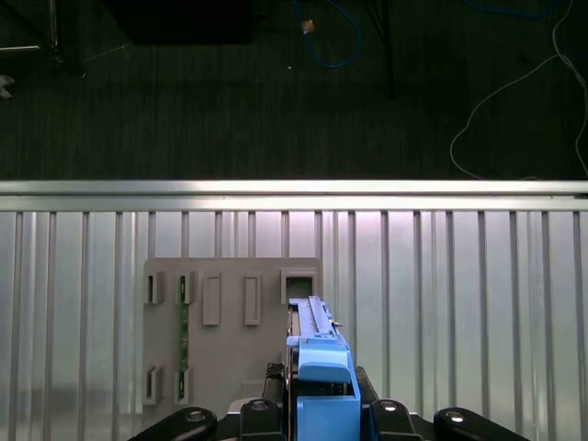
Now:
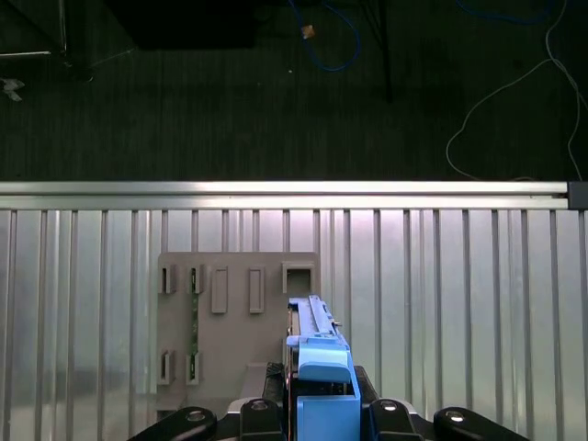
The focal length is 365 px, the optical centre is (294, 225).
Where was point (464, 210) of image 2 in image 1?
[480, 212]
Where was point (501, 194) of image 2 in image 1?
[518, 194]
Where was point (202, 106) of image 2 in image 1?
[198, 103]
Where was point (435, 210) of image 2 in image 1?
[447, 212]
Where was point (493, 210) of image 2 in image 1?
[512, 212]
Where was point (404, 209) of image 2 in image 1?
[414, 211]
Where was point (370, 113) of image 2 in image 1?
[372, 111]
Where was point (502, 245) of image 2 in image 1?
[520, 250]
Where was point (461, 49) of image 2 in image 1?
[466, 44]
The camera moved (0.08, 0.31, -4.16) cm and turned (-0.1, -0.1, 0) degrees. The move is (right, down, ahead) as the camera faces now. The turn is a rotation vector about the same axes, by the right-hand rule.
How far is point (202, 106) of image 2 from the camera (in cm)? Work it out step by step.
Same point in image 1: (198, 103)
Lens distortion: small
With the camera's turn undone = (198, 103) rotated by (0.1, 0.1, 0) degrees = (199, 102)
Shift in y = 102 − 106 = -4 px, too small to triangulate
Depth ≈ 129.9 cm
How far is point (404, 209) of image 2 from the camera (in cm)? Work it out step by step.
Same point in image 1: (414, 211)
Lens distortion: small
With the camera's turn undone = (414, 211) rotated by (0.1, 0.1, 0) degrees = (415, 210)
Shift in x = 415 − 404 = 11 px
Pixels from centre = 415 − 294 = 121 px
Depth = (focal length × move right − pixels from centre × move ahead) / shift = (365 × 0.08 − 121 × (-4.16)) / 11 = (29.2 − (-503.36)) / 11 = 532.56 / 11 = 48.4 cm
